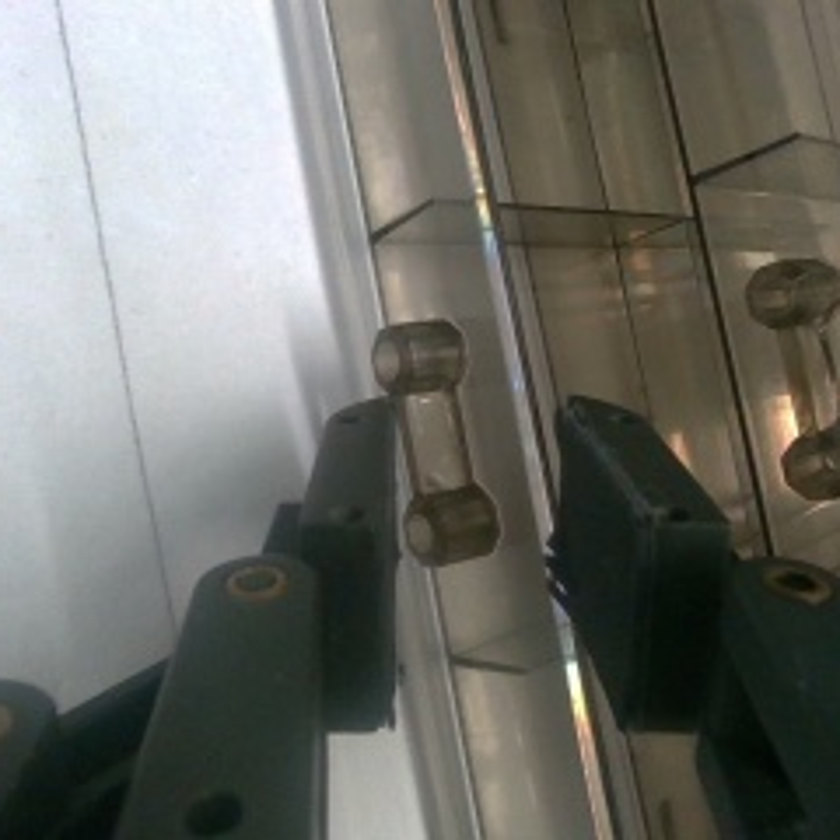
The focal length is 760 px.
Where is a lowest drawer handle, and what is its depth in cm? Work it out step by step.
Position in the image: (453, 516)
Edge pixels: (411, 322), (458, 559)
Size in the image = √((458 − 411)² + (559 − 322)²) = 242 px
Real size ≈ 3.4 cm
Distance = focal length × real size ÷ size in the image = 760 × 3.4 ÷ 242 = 10.7 cm
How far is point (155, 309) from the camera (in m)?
0.107
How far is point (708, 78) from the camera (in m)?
0.121
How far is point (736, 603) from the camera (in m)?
0.067
